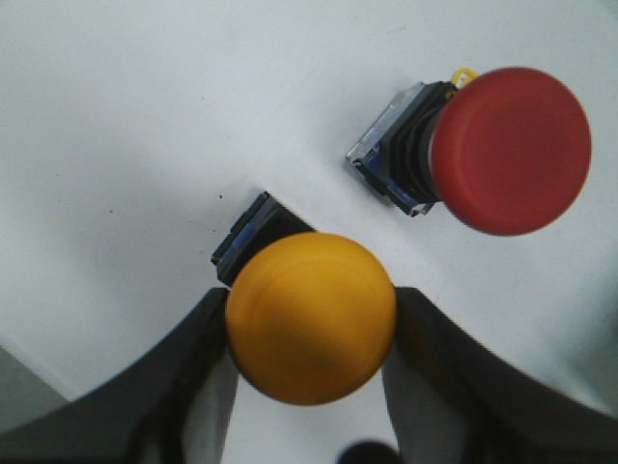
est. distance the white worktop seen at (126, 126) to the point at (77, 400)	4 inches.
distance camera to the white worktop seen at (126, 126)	6 inches.
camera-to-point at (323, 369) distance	4 inches.
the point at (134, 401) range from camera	3 inches.
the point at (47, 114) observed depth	6 inches.
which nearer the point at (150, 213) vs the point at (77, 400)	The point at (77, 400).
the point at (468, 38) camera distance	7 inches.
